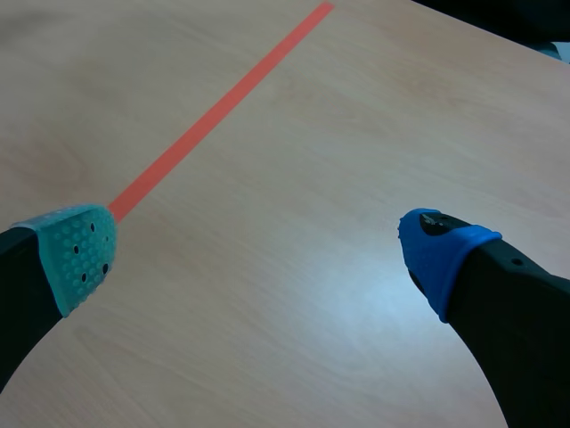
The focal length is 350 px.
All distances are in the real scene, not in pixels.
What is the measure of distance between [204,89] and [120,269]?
0.23 metres

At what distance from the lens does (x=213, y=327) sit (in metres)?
0.28

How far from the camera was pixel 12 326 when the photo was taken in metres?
0.08

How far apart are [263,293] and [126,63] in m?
0.32

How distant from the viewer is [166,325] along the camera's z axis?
0.910 ft

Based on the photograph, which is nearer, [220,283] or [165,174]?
[220,283]

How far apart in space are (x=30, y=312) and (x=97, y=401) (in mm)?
215

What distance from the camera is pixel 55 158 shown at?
0.34 m

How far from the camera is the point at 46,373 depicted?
0.25m

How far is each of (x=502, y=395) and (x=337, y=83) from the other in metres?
0.41

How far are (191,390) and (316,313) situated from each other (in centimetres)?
11.3

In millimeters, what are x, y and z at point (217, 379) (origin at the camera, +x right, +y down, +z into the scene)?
(-55, 127, 263)

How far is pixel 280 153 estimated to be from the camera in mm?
374

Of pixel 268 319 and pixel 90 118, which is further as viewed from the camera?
pixel 90 118

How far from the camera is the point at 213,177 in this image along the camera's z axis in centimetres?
35.0

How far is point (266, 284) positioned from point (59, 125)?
276 millimetres

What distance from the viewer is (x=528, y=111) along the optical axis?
1.486 feet

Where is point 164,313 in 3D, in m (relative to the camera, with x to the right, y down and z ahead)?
(-0.103, 0.082, 0.282)

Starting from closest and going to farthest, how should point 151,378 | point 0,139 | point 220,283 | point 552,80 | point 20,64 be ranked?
point 151,378
point 220,283
point 0,139
point 20,64
point 552,80

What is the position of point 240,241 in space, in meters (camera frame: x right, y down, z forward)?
(-0.045, 0.026, 0.320)

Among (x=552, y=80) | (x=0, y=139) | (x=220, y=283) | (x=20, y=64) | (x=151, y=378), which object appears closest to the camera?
(x=151, y=378)

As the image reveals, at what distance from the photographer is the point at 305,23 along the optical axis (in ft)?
1.61
